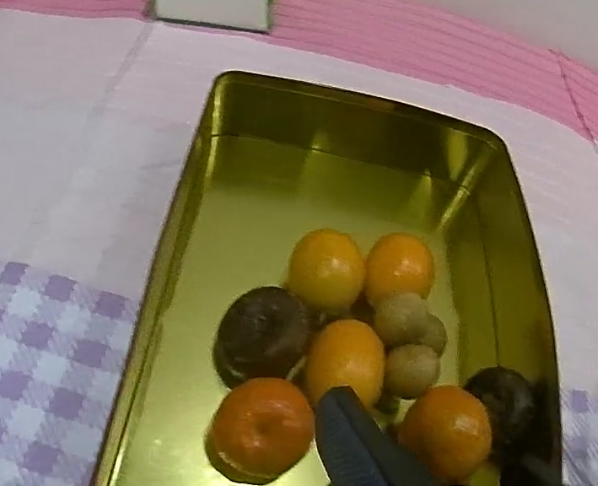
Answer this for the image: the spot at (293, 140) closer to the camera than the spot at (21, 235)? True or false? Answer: False
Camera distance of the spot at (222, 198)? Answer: I'd say 0.277m.
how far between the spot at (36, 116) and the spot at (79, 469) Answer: Roughly 0.223m.
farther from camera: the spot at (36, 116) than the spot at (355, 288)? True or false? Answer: True
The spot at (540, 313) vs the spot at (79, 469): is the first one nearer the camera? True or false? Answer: False
